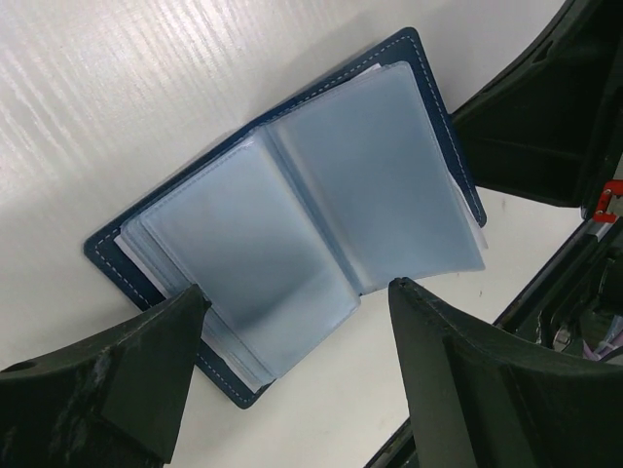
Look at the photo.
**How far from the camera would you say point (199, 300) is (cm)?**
The camera is 14.0 centimeters from point (199, 300).

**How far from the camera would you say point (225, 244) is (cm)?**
The camera is 14.7 centimeters from point (225, 244).

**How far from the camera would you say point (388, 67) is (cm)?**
The camera is 14.1 centimeters from point (388, 67).

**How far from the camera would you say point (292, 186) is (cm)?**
The camera is 15.8 centimeters from point (292, 186).

